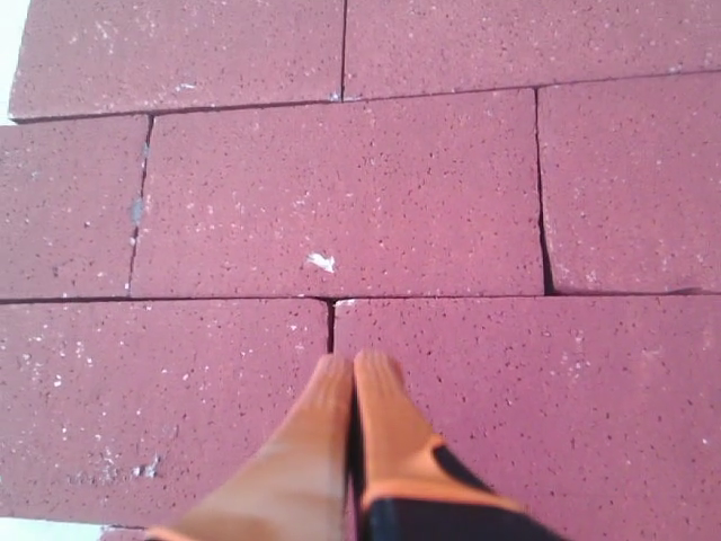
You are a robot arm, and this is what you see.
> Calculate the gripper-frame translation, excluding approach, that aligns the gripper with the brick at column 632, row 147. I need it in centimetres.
14.6 centimetres right, then 1.9 centimetres up
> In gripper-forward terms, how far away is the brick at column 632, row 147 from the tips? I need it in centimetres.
19.1 centimetres
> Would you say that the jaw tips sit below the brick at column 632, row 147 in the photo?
yes
